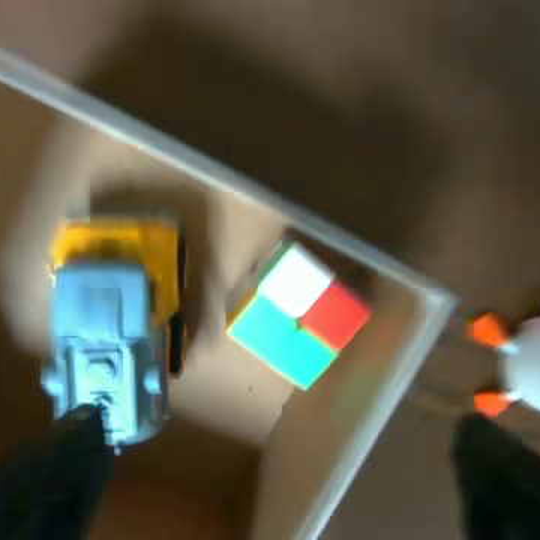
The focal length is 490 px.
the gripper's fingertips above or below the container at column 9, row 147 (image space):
Below
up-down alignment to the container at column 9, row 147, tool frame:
Up: 3.1 cm
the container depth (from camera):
21.1 cm
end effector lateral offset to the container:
Left: 11.8 cm
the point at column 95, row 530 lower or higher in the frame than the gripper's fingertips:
Lower
